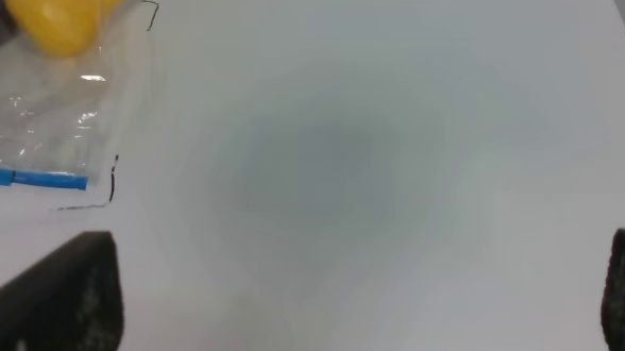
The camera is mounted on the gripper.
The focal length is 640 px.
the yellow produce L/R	left
